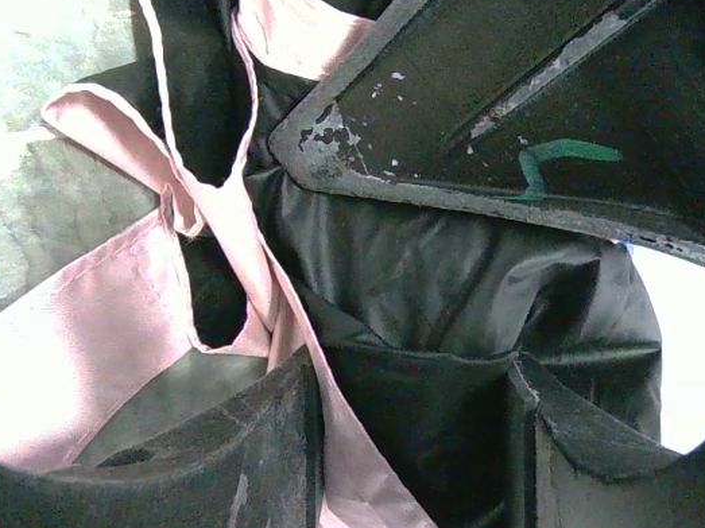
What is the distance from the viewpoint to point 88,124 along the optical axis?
0.106m

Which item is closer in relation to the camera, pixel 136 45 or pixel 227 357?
pixel 136 45

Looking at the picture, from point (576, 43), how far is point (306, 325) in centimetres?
7.2

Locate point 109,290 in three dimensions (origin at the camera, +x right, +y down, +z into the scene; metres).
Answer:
(-0.044, 0.005, 0.114)

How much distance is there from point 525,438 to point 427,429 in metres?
0.043

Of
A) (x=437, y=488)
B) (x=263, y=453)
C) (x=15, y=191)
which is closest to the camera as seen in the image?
(x=263, y=453)

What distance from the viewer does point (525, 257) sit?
109mm

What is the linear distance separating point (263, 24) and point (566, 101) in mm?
57

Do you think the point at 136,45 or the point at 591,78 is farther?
the point at 136,45

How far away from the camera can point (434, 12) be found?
93 mm

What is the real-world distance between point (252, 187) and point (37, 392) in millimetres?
51

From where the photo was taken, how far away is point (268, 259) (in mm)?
121

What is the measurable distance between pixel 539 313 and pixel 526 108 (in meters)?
0.050

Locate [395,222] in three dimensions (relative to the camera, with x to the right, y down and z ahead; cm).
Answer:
(0.9, -0.8, 11.3)

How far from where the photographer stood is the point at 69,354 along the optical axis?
110mm

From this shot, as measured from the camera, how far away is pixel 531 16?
85 millimetres

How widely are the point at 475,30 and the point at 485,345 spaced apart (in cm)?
5.9

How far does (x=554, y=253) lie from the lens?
10.9cm

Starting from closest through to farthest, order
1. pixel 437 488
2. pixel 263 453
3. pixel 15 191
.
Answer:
pixel 263 453, pixel 15 191, pixel 437 488

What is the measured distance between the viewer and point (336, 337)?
0.400ft

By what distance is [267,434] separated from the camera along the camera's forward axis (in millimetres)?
88

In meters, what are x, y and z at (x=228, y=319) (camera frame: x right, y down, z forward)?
(-0.027, 0.012, 0.133)

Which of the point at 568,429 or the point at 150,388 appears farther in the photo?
the point at 150,388
